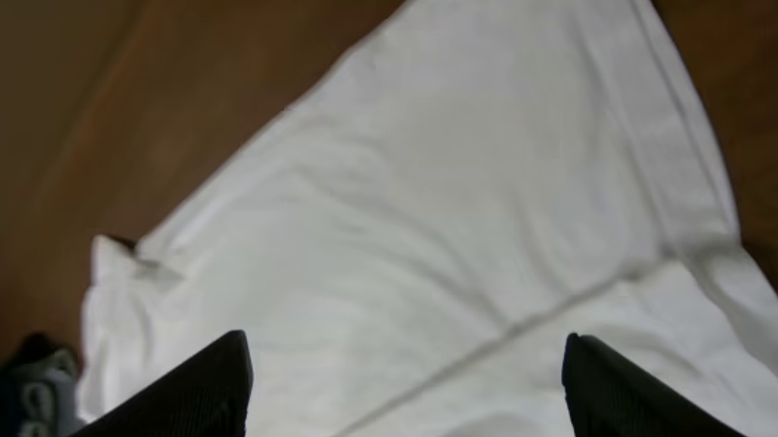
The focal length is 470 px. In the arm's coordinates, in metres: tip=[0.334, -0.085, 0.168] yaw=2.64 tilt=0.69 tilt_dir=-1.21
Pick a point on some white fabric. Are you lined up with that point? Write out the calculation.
White fabric: pixel (474, 206)
Where the gripper would land if lowered vertically: (597, 251)
Error right in the image ≈ -0.072 m
Error up in the image ≈ 0.022 m
Image right, in the arm's axes = (cos(yaw), sin(yaw)) = (cos(2.64), sin(2.64)) = (-0.877, 0.481)
Image up, in the arm's axes = (-sin(yaw), cos(yaw)) = (-0.481, -0.877)
Move = error right × image right + error up × image up = -0.072 × (-0.877, 0.481) + 0.022 × (-0.481, -0.877) = (0.053, -0.054) m
Goal = tip + move = (0.334, -0.085) + (0.053, -0.054) = (0.387, -0.139) m
Length of the move = √(0.053² + (-0.054)²) = 0.076 m
Lined up (within 0.02 m)? 0.076 ≥ 0.02, so no
